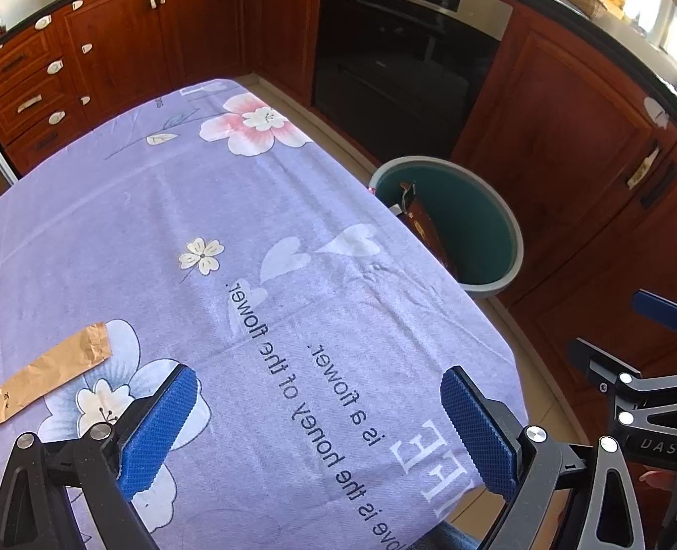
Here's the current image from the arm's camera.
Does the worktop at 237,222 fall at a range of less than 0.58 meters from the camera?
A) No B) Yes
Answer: B
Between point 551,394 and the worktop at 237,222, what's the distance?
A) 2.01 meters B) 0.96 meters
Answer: B
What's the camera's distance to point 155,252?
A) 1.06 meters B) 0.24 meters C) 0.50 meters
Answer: B
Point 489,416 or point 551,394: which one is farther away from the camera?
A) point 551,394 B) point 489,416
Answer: A
